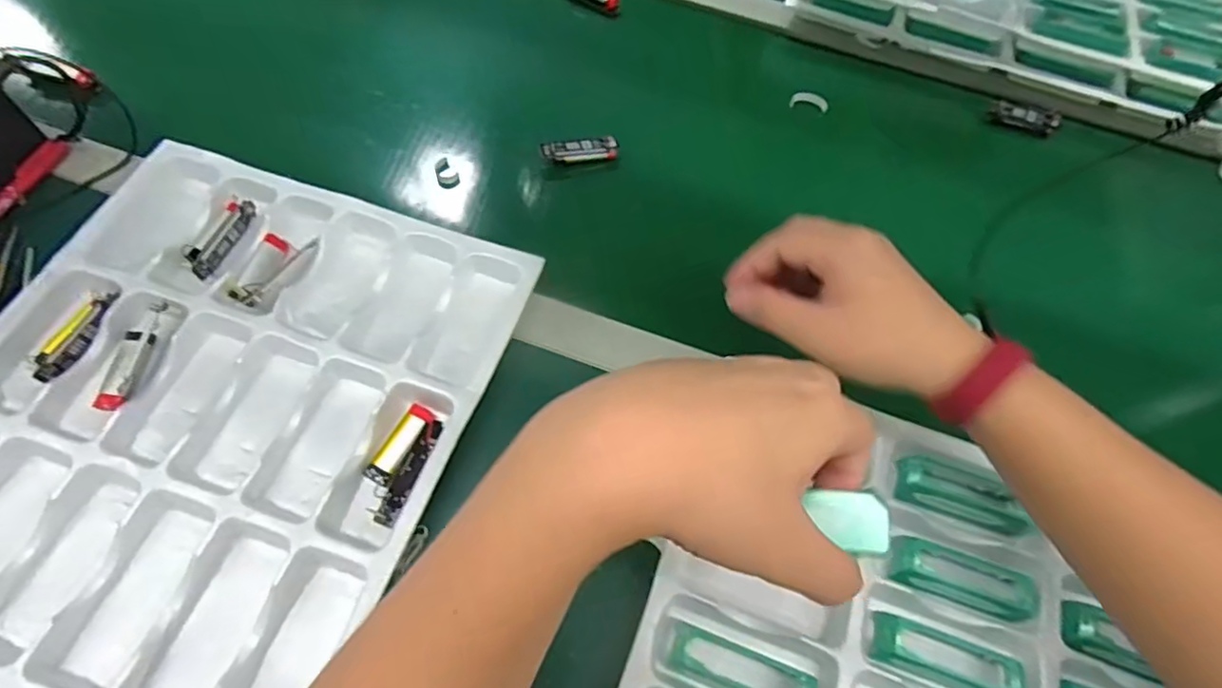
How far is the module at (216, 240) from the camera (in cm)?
45.9
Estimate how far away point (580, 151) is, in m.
0.53
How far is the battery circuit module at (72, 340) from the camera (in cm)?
40.9
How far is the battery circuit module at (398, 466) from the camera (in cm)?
39.1
